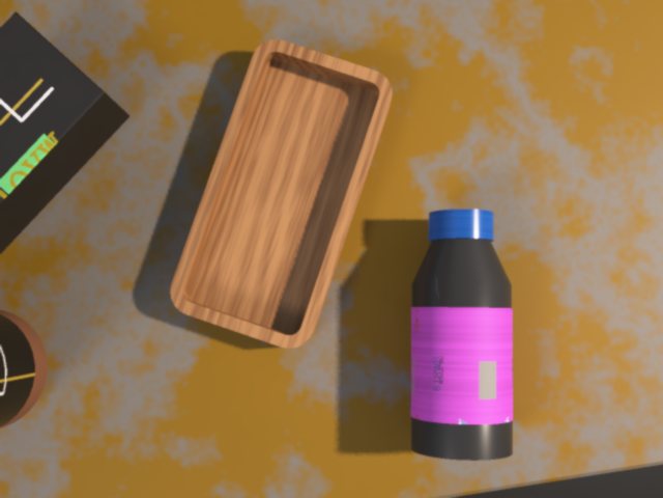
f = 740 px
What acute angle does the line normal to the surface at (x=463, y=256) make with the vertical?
25°

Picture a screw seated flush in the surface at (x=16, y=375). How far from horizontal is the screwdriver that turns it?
0°

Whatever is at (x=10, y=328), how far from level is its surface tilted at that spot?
90°

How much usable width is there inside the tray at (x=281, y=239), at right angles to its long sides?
6 cm

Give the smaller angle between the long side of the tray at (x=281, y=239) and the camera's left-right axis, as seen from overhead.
71°

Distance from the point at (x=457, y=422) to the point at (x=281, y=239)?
12 cm

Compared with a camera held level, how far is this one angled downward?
85°

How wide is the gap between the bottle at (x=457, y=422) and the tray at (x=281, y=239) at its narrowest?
3 cm

